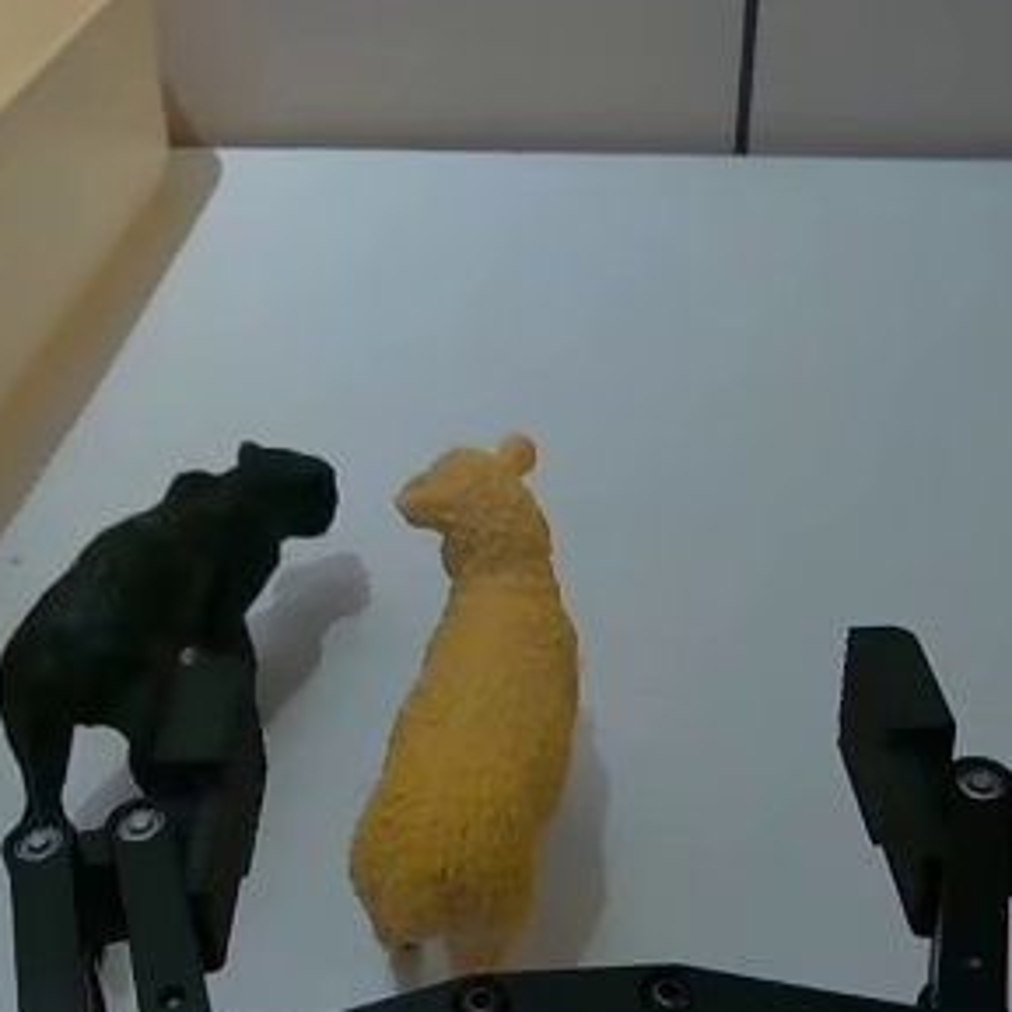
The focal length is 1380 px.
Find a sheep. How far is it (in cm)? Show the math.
Position in the image: (463, 803)
Edges: (410, 692), (577, 714)
Size in pixels = √((577 - 410)² + (714 - 692)²) = 168 px
Physical size ≈ 2.6 cm
Distance = focal length × physical size / size in pixels = 1380 × 2.6 / 168 = 21.4 cm
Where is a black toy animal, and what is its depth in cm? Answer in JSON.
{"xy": [166, 583], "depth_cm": 24.3}
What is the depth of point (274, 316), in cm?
40.5
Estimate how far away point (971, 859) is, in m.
0.14
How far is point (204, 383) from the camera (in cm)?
37.8
